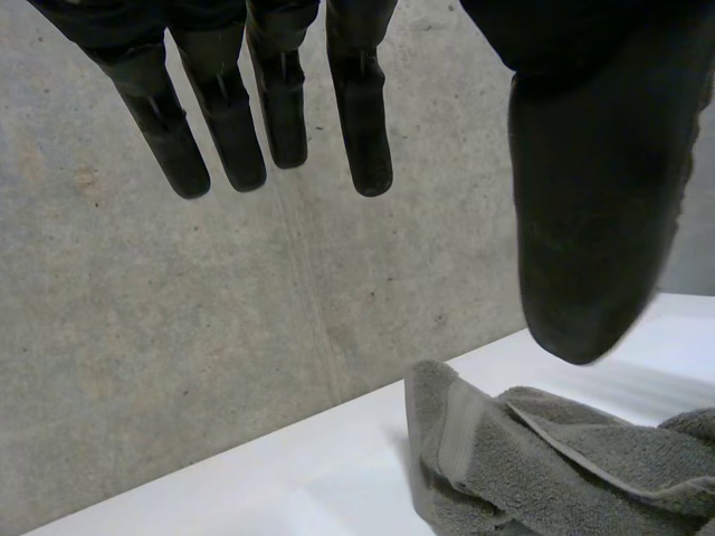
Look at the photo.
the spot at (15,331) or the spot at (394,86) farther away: the spot at (394,86)
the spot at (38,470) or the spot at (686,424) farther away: the spot at (38,470)
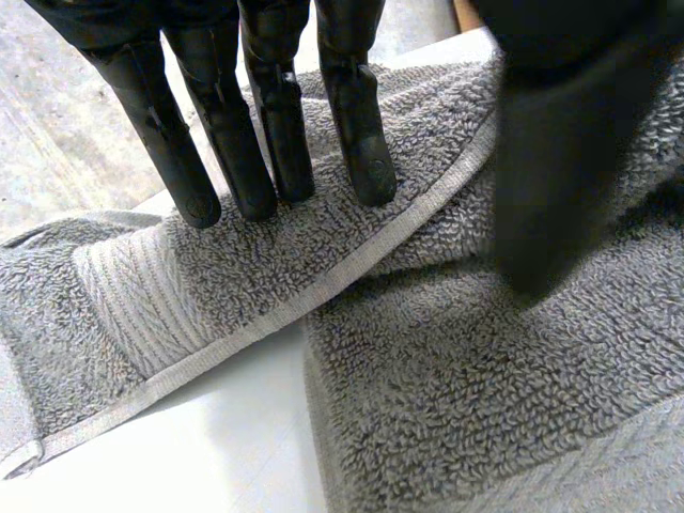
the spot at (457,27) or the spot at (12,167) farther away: the spot at (457,27)
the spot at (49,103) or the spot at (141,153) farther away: the spot at (141,153)
